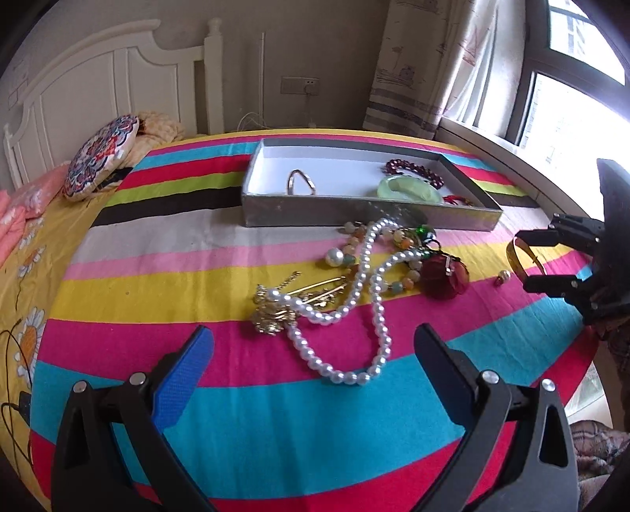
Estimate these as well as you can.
Seen from the camera, the surface at [517, 212] lies at a depth of 305 millimeters.
The distance between the lens and the surface at [429, 306] is 163 millimeters.
The real-world distance between the surface at [112, 242] and the surface at [204, 224] is approximately 108 millimeters.
